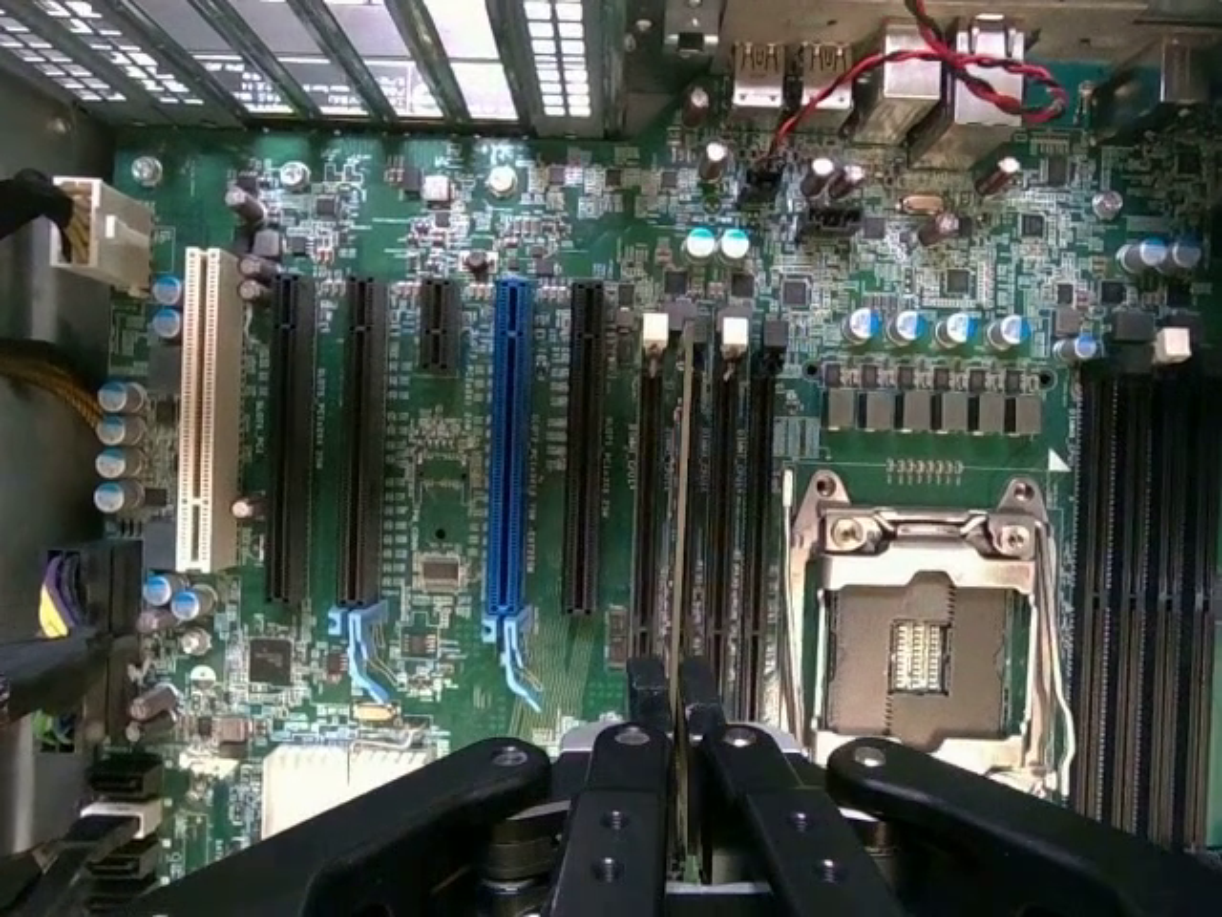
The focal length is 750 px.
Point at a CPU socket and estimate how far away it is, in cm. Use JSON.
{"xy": [917, 633], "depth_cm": 20.8}
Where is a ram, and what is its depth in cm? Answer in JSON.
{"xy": [684, 518], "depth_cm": 20.4}
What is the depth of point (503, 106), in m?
0.20
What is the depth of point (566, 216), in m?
0.21
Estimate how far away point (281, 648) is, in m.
0.21
